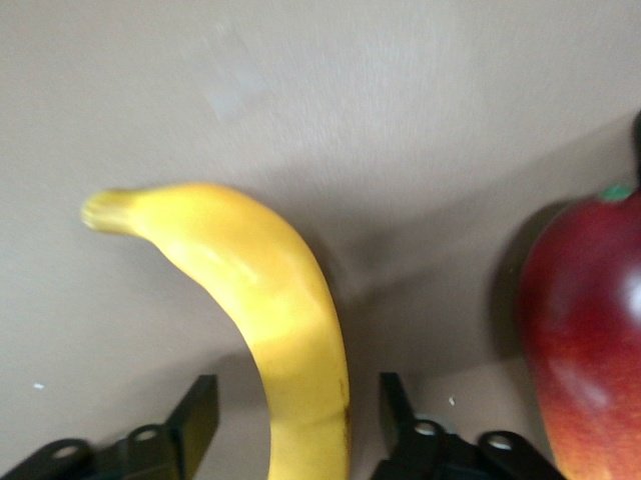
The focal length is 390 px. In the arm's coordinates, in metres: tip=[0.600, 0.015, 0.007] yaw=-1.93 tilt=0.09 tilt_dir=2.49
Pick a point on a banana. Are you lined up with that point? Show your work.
Banana: pixel (270, 320)
Where the gripper would land: (299, 390)
Gap right in the image ≈ -0.008 m
Gap up in the image ≈ 0.039 m
Image right, in the arm's axes = (cos(yaw), sin(yaw)) = (cos(-1.93), sin(-1.93)) = (-0.352, -0.936)
Image up, in the arm's axes = (-sin(yaw), cos(yaw)) = (0.936, -0.352)
Move = gap right × image right + gap up × image up = -0.008 × (-0.352, -0.936) + 0.039 × (0.936, -0.352) = (0.039, -0.006) m
Goal = tip + move = (0.600, 0.015) + (0.039, -0.006) = (0.639, 0.009) m
Distance to move = √(0.039² + (-0.006)²) = 0.039 m
Lined up (within 0.02 m)? 0.039 ≥ 0.02, so no
